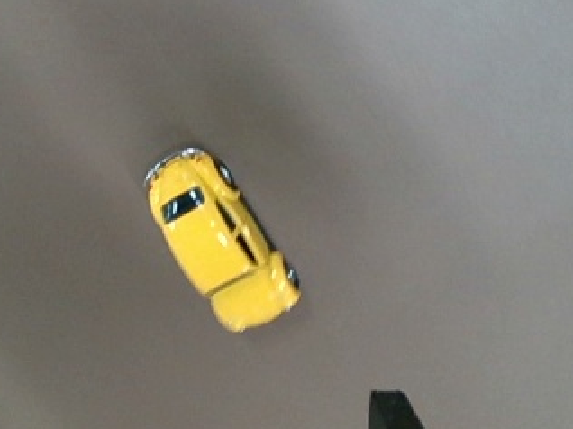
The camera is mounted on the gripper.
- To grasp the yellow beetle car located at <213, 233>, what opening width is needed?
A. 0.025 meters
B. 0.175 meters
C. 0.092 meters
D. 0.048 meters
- D
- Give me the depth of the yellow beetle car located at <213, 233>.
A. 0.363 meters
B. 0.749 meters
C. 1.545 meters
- A
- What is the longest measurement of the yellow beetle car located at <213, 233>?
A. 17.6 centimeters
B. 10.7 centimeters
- B
